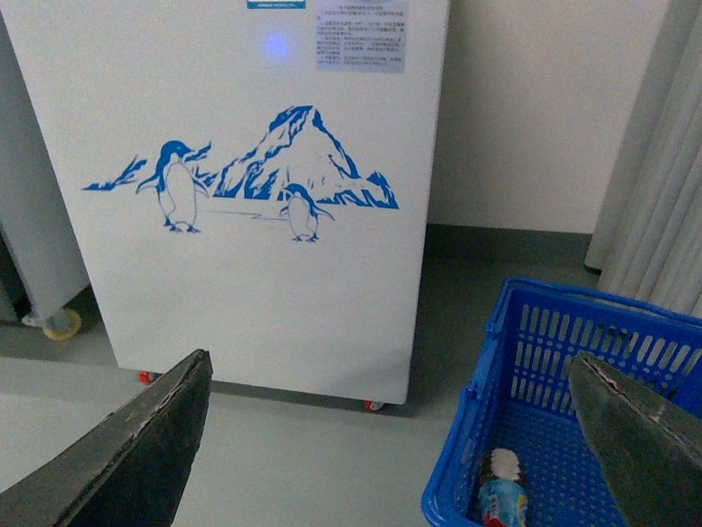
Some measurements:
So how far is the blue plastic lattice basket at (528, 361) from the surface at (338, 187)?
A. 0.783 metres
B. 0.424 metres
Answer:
B
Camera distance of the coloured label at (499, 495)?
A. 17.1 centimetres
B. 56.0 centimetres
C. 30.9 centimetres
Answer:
B
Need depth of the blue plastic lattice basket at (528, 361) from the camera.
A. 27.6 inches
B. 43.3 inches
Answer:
A
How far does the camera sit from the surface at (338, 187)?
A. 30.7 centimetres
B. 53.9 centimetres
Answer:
B
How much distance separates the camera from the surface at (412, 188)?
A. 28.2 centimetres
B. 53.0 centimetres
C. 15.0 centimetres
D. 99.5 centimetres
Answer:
B
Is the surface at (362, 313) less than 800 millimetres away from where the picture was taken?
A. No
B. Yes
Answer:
B
